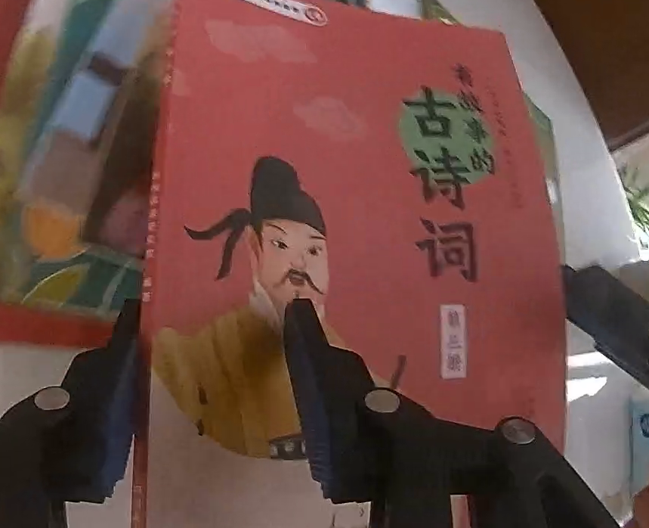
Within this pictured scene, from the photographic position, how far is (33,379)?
0.471 ft

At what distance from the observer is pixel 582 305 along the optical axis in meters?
0.17

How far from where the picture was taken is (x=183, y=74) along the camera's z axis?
0.423 feet

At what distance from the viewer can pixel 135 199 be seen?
0.15m

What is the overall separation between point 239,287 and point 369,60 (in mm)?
106

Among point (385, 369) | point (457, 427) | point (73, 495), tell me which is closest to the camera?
point (73, 495)

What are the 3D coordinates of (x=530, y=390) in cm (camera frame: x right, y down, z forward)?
(7.7, 4.7, 15.4)

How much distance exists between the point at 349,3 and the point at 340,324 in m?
0.16

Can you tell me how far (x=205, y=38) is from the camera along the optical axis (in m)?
0.14

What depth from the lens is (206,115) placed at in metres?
0.13

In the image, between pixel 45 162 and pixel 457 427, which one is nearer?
pixel 457 427

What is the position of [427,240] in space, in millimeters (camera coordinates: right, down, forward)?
(36, -7, 161)

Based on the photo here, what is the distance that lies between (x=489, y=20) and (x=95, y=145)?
351 mm

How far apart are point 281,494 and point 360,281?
68 millimetres

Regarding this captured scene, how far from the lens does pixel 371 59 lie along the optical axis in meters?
0.17

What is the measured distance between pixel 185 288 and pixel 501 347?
112 millimetres

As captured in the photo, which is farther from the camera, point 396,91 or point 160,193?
point 396,91

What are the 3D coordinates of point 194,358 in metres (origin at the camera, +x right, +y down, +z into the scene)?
(-0.031, 0.024, 0.111)

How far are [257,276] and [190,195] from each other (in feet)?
0.10

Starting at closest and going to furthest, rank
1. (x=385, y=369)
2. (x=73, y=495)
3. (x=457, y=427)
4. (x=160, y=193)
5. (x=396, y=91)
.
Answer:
(x=73, y=495) → (x=457, y=427) → (x=160, y=193) → (x=385, y=369) → (x=396, y=91)

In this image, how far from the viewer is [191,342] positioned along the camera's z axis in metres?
0.11

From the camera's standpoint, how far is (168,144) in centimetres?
12.2

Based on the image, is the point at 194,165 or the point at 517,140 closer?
the point at 194,165
